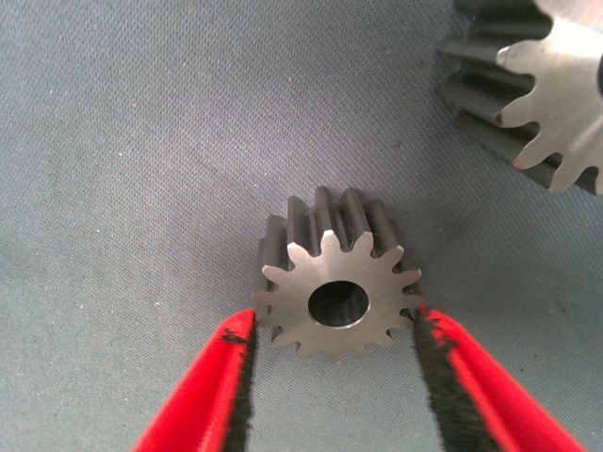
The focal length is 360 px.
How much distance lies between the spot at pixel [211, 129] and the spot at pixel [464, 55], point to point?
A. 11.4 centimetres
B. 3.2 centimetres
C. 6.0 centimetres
C. 6.0 centimetres
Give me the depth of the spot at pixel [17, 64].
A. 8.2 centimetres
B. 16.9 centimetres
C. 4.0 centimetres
A. 8.2 centimetres
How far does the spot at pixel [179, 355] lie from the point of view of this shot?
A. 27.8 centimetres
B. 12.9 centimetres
B. 12.9 centimetres
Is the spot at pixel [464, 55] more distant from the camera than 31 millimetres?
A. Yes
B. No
A. Yes
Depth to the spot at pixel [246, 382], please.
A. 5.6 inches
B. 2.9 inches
B. 2.9 inches
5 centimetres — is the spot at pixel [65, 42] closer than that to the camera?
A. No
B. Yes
A. No
